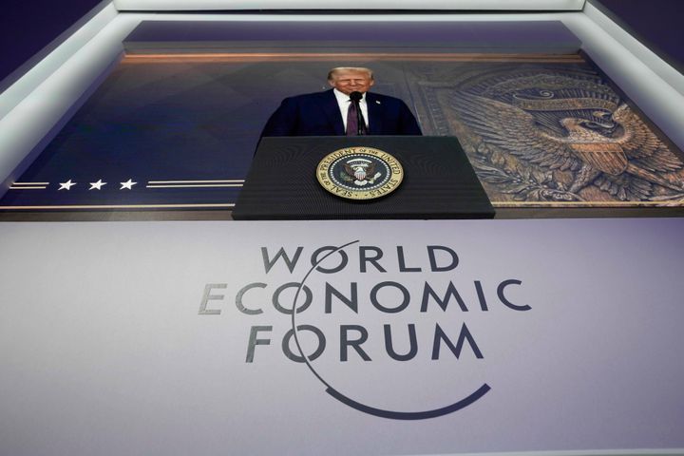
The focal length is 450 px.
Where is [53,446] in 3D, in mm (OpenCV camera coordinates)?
(-1018, 773, 1593)

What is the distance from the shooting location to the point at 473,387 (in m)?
1.76

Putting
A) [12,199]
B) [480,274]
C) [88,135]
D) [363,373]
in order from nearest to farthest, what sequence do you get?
[363,373] → [480,274] → [12,199] → [88,135]

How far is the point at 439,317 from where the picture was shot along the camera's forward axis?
6.51 feet

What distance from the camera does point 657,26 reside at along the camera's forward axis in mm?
3848

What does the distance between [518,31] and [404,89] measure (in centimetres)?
185

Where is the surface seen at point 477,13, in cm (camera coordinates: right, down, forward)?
(150, -238, 501)

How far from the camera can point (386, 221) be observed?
2.36 metres

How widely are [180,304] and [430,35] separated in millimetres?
3704

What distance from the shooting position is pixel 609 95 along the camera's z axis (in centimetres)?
365

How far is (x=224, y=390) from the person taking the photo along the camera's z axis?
174 cm

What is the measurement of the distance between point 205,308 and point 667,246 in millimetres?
2320

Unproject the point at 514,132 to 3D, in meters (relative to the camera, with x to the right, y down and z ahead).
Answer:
(1.24, -0.69, 3.24)

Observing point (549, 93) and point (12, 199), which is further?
point (549, 93)

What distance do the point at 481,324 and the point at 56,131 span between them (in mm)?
3114

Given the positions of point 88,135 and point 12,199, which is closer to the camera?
point 12,199

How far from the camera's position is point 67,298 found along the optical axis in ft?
6.75

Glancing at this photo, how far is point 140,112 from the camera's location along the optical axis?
343 centimetres

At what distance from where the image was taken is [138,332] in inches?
75.7

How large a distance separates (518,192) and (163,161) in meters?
2.25

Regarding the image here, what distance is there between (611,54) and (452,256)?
3.23m

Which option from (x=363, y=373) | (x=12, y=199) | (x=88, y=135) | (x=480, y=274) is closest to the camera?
(x=363, y=373)

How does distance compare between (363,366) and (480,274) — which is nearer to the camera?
(363,366)
